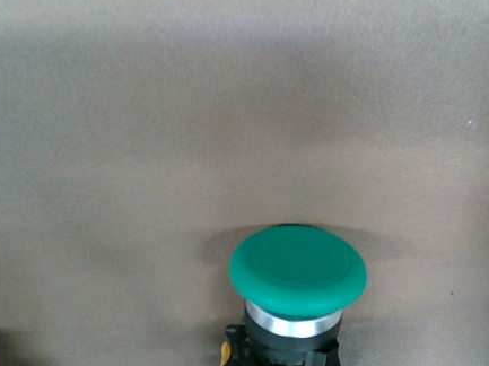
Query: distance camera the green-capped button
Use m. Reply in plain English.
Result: From where the picture was taken, the green-capped button is about 0.117 m away.
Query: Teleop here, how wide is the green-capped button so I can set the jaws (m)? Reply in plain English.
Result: The green-capped button is roughly 0.037 m across.
